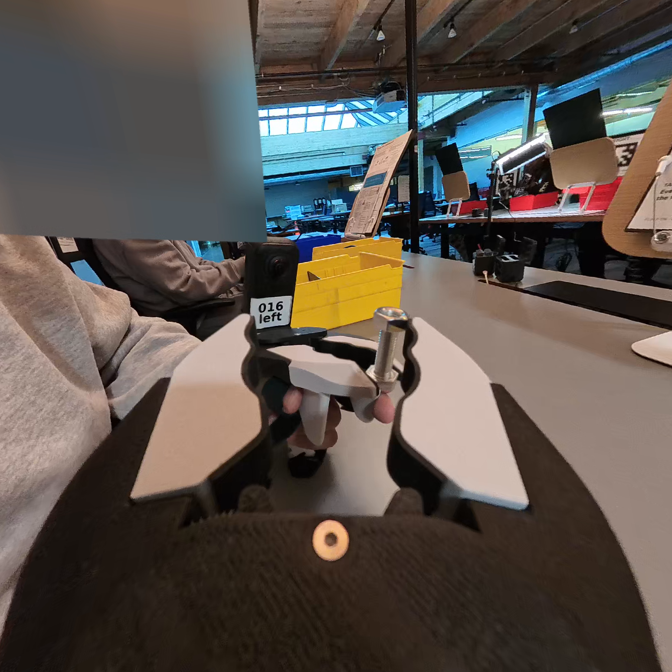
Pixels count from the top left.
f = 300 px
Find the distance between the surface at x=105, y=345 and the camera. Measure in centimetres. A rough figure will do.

31cm.

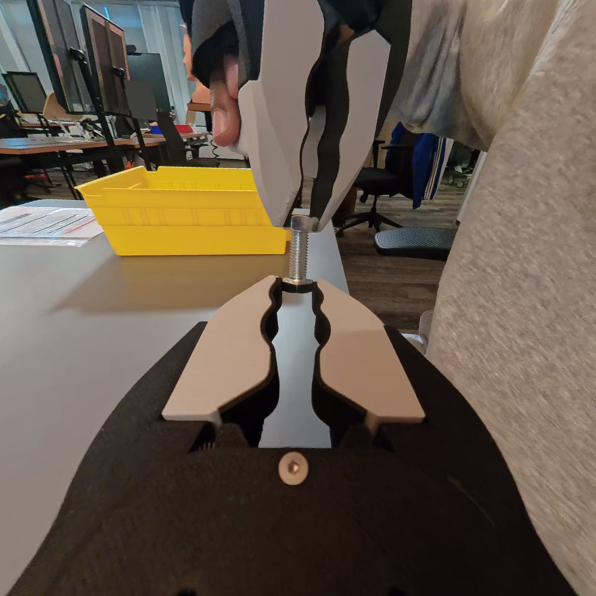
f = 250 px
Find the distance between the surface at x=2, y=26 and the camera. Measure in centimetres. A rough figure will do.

450cm.

